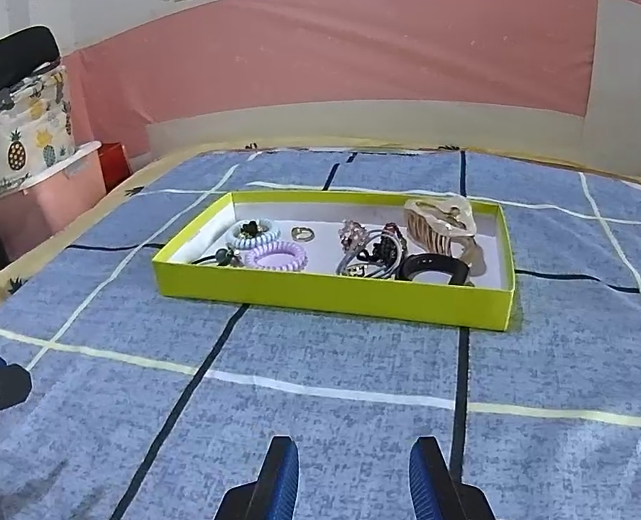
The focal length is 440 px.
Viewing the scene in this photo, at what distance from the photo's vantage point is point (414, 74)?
1.380m

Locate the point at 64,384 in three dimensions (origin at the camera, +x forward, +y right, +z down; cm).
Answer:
(27.0, -18.8, 8.1)

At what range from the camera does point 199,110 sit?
5.553 ft

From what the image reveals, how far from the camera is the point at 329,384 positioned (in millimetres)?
251

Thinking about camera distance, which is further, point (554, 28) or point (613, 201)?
point (554, 28)

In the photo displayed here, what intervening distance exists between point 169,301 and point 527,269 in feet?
0.996

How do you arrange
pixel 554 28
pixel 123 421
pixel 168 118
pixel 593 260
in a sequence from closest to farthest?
pixel 123 421, pixel 593 260, pixel 554 28, pixel 168 118

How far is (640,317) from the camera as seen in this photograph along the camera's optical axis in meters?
0.275

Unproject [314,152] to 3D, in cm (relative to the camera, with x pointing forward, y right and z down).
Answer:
(65.7, -1.1, -16.6)

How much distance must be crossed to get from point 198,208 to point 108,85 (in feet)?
5.495

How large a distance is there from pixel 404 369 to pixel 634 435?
150mm

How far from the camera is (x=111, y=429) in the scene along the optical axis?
232 millimetres

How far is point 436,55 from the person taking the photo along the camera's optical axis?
1321 millimetres

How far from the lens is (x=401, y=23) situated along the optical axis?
130.1 cm

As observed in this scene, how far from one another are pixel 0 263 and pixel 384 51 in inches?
60.57

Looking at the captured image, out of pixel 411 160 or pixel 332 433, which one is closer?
pixel 332 433

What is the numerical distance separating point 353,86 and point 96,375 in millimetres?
1407

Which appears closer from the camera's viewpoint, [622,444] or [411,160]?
[622,444]

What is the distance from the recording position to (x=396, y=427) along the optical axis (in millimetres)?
219

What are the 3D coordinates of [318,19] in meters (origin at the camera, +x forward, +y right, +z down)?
(1.377, -0.021, -0.856)

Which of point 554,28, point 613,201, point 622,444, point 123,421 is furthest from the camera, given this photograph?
point 554,28

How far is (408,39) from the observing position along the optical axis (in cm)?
132.4

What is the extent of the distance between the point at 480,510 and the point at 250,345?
227 mm
